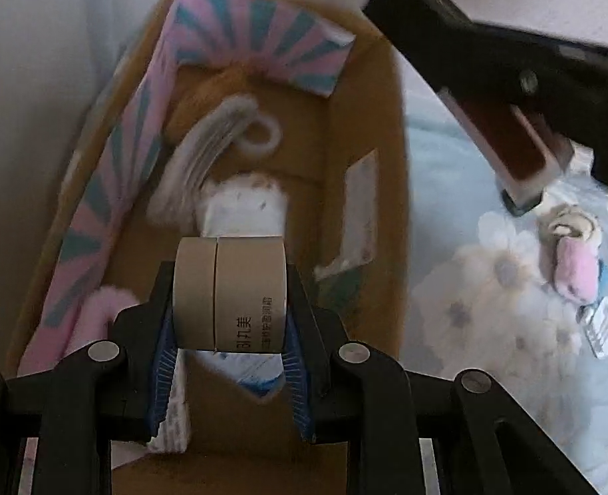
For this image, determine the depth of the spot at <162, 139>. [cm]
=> 29.6 centimeters
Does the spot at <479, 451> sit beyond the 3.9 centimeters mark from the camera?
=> yes
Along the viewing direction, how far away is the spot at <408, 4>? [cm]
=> 9.9 centimeters
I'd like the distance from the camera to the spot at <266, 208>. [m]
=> 0.290 meters
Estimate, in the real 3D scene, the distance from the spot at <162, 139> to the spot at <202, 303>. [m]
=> 0.235 meters
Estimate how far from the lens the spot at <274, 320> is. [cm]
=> 10.2 centimeters
